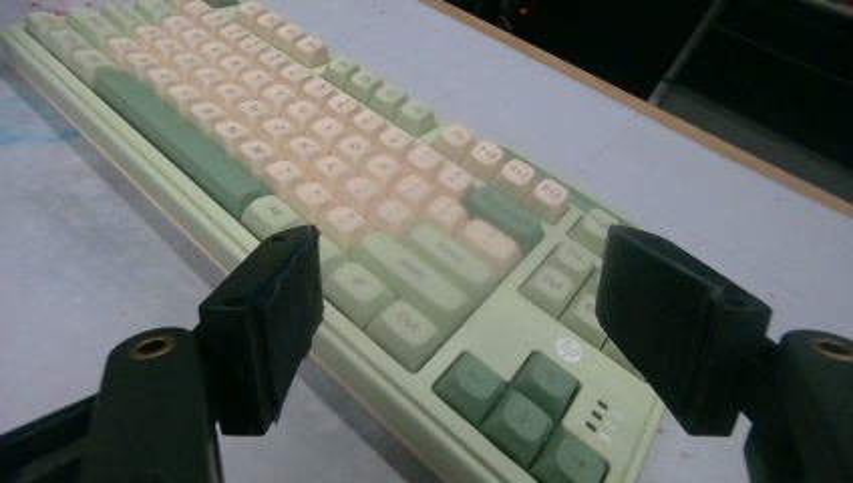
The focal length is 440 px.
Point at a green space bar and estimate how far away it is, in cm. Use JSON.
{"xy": [226, 182], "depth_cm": 17.9}
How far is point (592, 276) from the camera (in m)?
0.184
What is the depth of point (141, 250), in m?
0.180
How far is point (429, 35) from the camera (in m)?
0.427
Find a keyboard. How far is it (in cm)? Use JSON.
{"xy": [264, 135], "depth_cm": 20.8}
